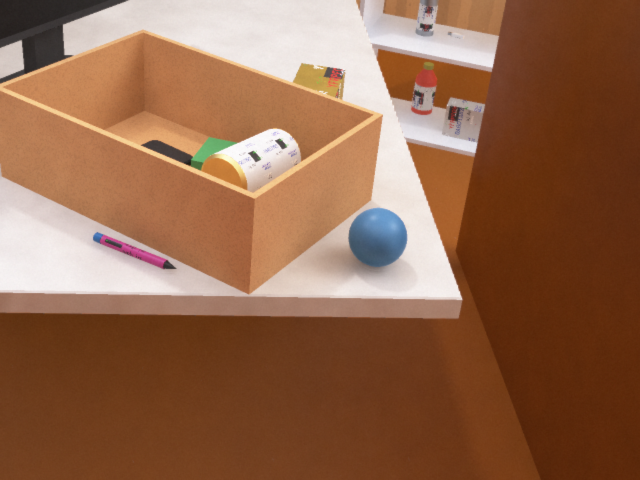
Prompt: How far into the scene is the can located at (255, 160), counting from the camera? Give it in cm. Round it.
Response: 109

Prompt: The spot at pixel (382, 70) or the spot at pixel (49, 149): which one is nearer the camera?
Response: spot at pixel (49, 149)

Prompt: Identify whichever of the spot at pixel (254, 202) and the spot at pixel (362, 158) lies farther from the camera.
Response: spot at pixel (362, 158)

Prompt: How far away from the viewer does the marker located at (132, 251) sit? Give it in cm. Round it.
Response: 104

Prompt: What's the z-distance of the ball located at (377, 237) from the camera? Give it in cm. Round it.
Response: 103

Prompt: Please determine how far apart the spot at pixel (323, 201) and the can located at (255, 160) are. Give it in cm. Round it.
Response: 9

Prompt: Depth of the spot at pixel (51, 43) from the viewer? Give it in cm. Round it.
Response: 133

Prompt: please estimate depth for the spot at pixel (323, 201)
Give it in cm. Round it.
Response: 108

